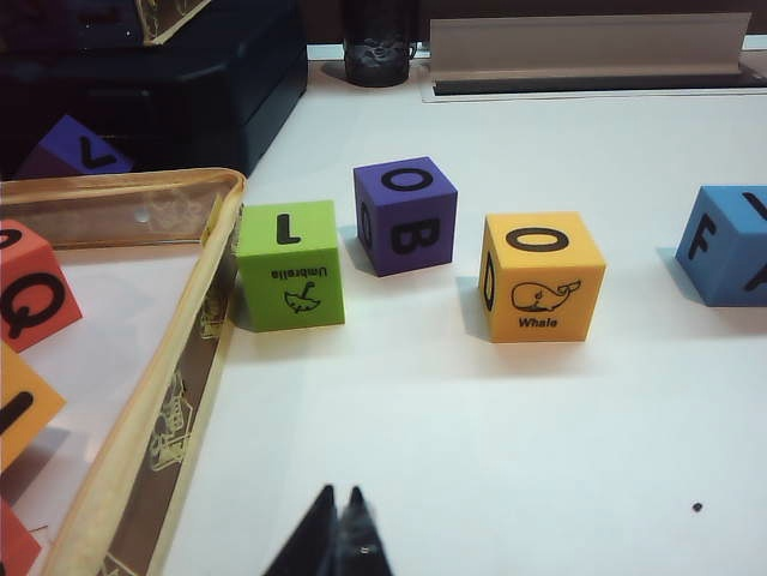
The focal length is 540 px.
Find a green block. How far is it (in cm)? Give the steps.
Position in the image: (289, 267)
Edges: (282, 204), (295, 327)
Apparent size = √((295 − 282)² + (327 − 204)²) = 124 px
Actual size ≈ 6.9 cm
Depth = focal length × actual size / apparent size = 540 × 6.9 / 124 = 30.0 cm
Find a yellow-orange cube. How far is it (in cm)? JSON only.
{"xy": [542, 270], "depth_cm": 25.9}
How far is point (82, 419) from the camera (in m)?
0.255
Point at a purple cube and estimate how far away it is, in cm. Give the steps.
Position in the image: (405, 198)
Edges: (399, 160), (416, 268)
Apparent size = √((416 − 399)² + (268 − 160)²) = 109 px
Actual size ≈ 6.9 cm
Depth = focal length × actual size / apparent size = 540 × 6.9 / 109 = 34.2 cm
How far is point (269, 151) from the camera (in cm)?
48.7
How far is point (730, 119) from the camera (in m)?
0.520
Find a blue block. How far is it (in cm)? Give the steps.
Position in the image: (723, 246)
Edges: (721, 186), (721, 305)
Apparent size = 305 − 186 = 119 px
Actual size ≈ 6.8 cm
Depth = focal length × actual size / apparent size = 540 × 6.8 / 119 = 30.9 cm
